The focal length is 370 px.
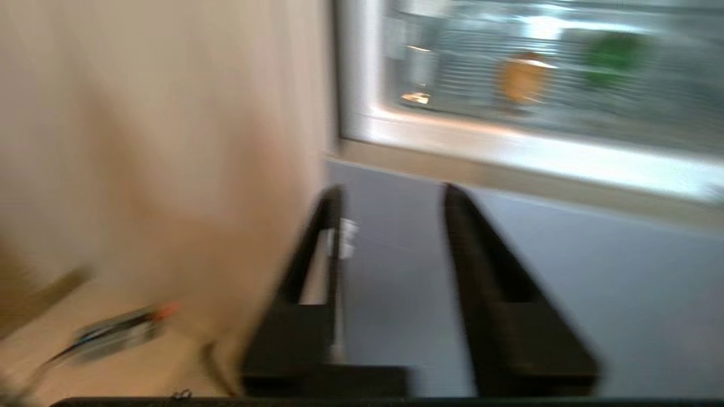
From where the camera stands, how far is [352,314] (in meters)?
0.763

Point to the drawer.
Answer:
[537, 74]

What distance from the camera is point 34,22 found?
0.603m

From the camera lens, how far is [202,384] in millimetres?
1054

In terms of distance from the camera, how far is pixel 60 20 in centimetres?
58.8

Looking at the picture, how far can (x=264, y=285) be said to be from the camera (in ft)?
3.128

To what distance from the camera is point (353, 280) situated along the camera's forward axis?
2.274 ft
